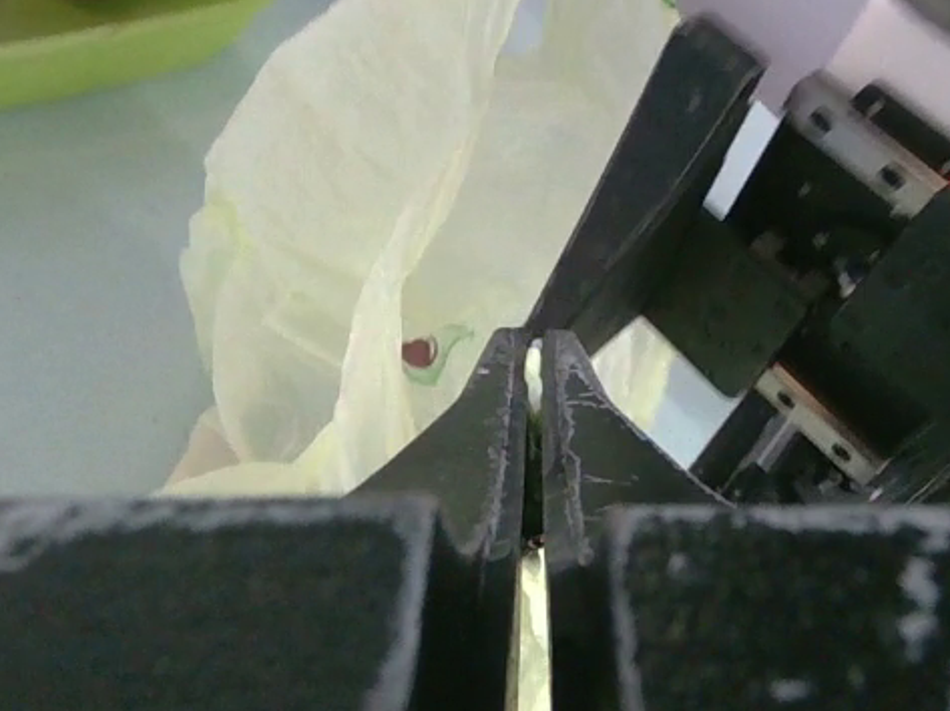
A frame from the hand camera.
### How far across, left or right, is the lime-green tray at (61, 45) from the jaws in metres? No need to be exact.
0.25 m to the left.

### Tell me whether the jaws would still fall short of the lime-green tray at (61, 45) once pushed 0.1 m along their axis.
Yes.

